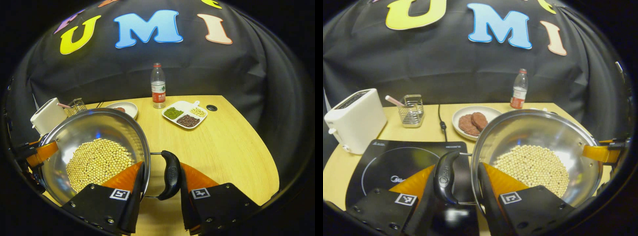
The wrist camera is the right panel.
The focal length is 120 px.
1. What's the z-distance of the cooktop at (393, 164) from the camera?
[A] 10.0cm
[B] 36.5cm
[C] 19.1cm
[C] 19.1cm
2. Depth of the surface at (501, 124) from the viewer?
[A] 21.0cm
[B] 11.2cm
[A] 21.0cm
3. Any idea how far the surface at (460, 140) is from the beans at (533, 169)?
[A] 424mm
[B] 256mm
[B] 256mm
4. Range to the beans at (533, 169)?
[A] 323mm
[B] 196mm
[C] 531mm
[B] 196mm
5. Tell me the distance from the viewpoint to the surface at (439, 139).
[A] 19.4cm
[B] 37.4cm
[B] 37.4cm
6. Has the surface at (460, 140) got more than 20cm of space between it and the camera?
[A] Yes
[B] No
[A] Yes
